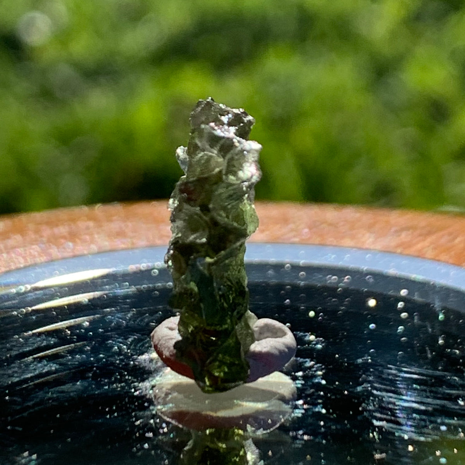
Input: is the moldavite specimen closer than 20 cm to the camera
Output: Yes.
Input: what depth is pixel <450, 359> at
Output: Roughly 8.9 cm.
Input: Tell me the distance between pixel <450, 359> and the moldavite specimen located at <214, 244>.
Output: Roughly 2.4 cm.
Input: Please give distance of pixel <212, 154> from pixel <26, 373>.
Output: Roughly 2.4 cm.
